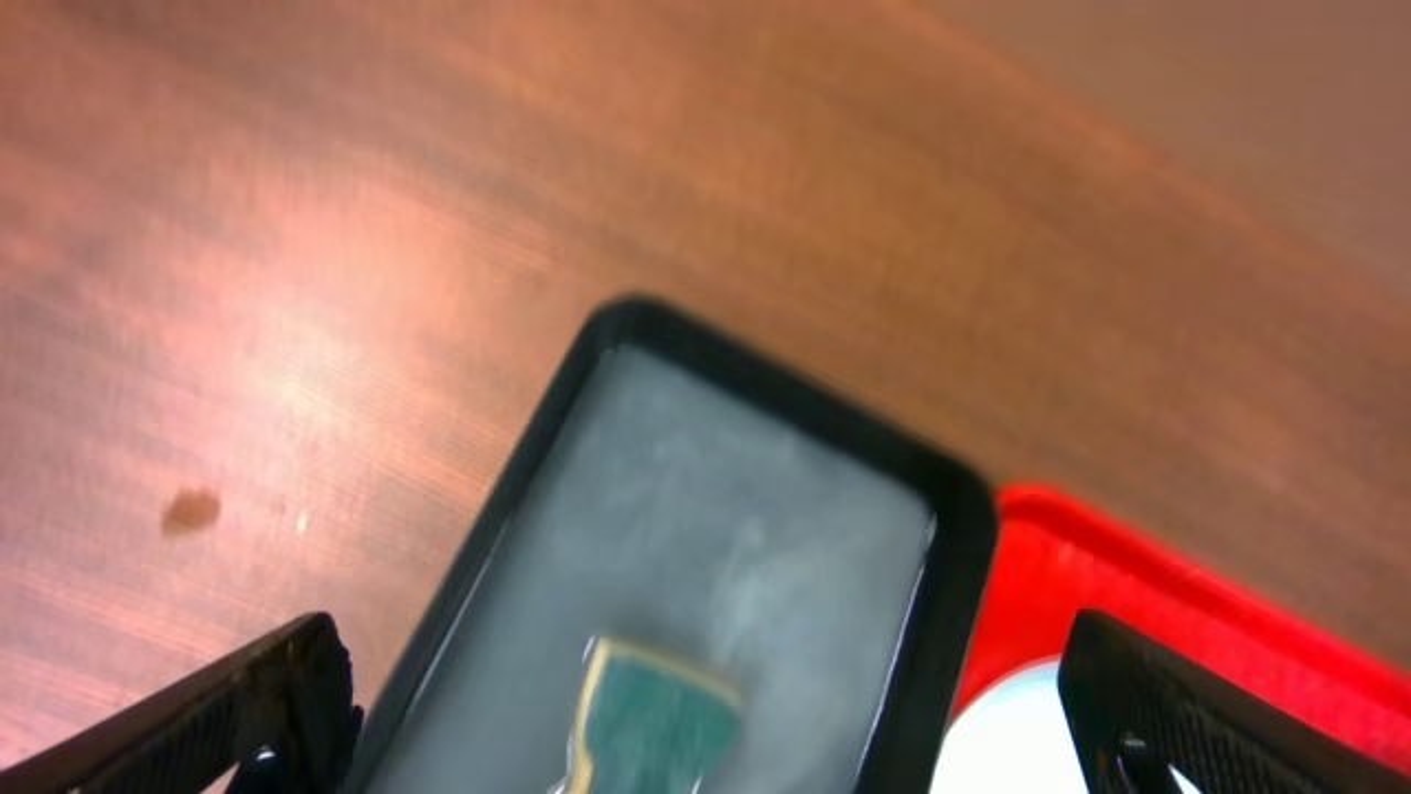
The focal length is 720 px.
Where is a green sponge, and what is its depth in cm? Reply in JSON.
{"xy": [658, 709], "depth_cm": 27.3}
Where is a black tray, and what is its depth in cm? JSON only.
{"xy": [633, 323], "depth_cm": 29.3}
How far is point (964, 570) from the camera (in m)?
0.29
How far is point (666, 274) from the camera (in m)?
0.33
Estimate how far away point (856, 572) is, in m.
0.31
